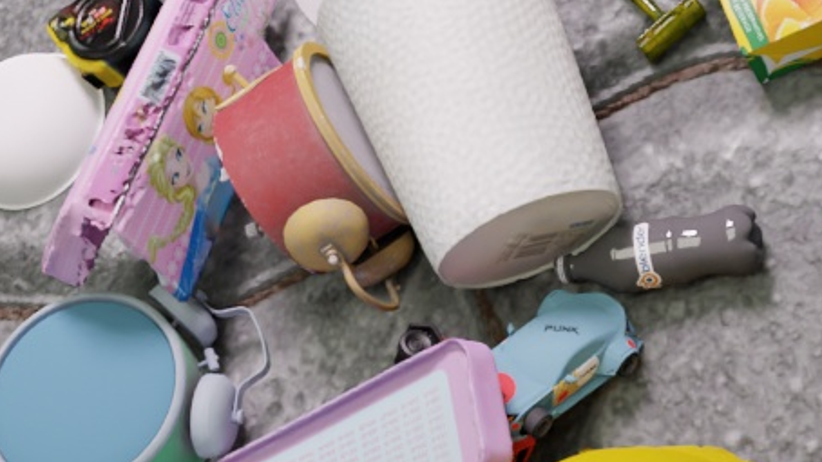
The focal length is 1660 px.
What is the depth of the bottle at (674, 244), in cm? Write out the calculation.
Edge pixels: (557, 269), (762, 236)
Actual size ≈ 10.9 cm
Size in the image = √((762 - 557)² + (269 - 236)²) = 208 px
Depth = focal length × actual size / size in the image = 1660 × 10.9 / 208 = 87.0 cm
